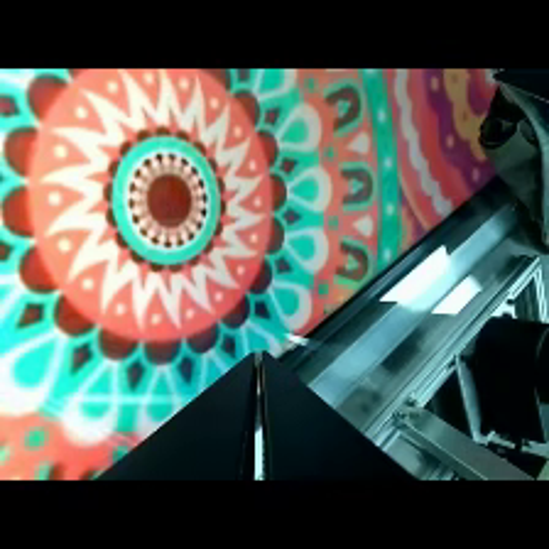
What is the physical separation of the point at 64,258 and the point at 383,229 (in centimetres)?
33.3

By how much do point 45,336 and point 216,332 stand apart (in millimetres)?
135

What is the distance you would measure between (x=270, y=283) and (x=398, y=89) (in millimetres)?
243

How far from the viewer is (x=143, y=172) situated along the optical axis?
38.8 centimetres

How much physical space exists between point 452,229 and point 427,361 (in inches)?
6.15

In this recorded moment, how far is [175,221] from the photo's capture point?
0.409m

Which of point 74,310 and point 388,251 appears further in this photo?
point 388,251

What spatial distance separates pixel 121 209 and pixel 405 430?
0.357 meters

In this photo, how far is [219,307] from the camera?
44.6 centimetres

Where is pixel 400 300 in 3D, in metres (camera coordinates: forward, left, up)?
(0.606, -0.149, -0.017)

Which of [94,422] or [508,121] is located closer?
[94,422]

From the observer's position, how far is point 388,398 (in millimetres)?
605

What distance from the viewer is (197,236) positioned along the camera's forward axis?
0.423 meters

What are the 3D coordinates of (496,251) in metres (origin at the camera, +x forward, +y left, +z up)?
(0.744, -0.304, 0.042)

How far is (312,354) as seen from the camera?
0.532 meters

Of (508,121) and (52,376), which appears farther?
(508,121)

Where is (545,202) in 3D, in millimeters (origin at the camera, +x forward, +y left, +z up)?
(744, -366, 104)

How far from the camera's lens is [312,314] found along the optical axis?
526 mm

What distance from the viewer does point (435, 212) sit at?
64.6cm

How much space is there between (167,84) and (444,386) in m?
0.450

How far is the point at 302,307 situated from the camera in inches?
20.23
